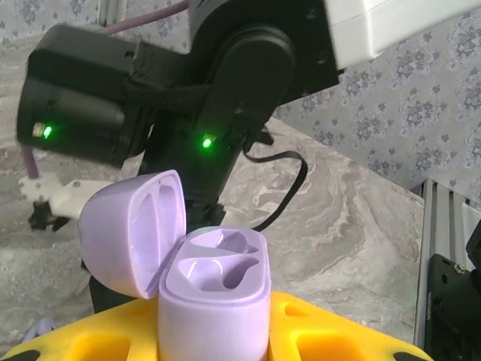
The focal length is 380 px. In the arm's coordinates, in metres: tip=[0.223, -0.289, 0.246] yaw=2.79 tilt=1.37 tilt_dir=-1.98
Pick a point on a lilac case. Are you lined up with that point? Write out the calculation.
Lilac case: at (210, 275)
Where the gripper would land if it went straight down: (215, 314)
Offset right in the image ≈ -0.006 m
Offset up in the image ≈ -0.006 m, after correcting for the viewing angle (in raw pixels, the point is above the landing spot)
Image right, in the arm's axes = (cos(yaw), sin(yaw)) = (cos(2.79), sin(2.79)) = (-0.939, 0.344)
Image up, in the arm's axes = (-sin(yaw), cos(yaw)) = (-0.344, -0.939)
Move = offset right * image right + offset up * image up = -0.006 * (-0.939, 0.344) + (-0.006) * (-0.344, -0.939) = (0.008, 0.004) m
New position = tip + move = (0.223, -0.289) + (0.008, 0.004) = (0.231, -0.285) m
Distance to move = sqrt(0.008^2 + 0.004^2) = 0.009 m
Lined up (within 0.02 m)? 0.009 < 0.02, so yes
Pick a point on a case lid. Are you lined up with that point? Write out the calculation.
Case lid: at (132, 224)
Where the gripper would land if it went straight down: (215, 314)
Offset right in the image ≈ -0.024 m
Offset up in the image ≈ -0.005 m, after correcting for the viewing angle (in raw pixels, the point is above the landing spot)
Image right, in the arm's axes = (cos(yaw), sin(yaw)) = (cos(2.79), sin(2.79)) = (-0.939, 0.344)
Image up, in the arm's axes = (-sin(yaw), cos(yaw)) = (-0.344, -0.939)
Move = offset right * image right + offset up * image up = -0.024 * (-0.939, 0.344) + (-0.005) * (-0.344, -0.939) = (0.024, -0.004) m
New position = tip + move = (0.223, -0.289) + (0.024, -0.004) = (0.247, -0.293) m
Distance to move = sqrt(0.024^2 + (-0.004)^2) = 0.024 m
Lined up (within 0.02 m)? 0.024 >= 0.02, so no
